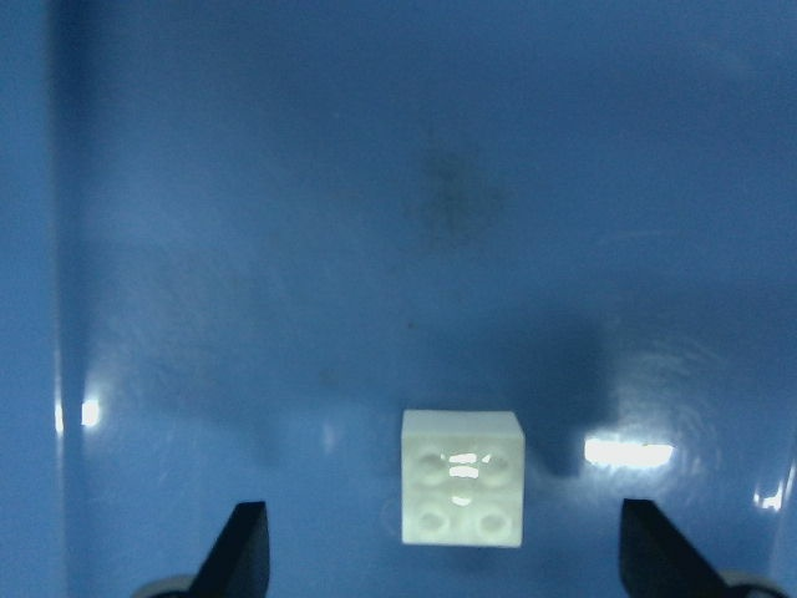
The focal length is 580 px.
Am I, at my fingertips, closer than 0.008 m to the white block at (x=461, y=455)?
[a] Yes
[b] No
b
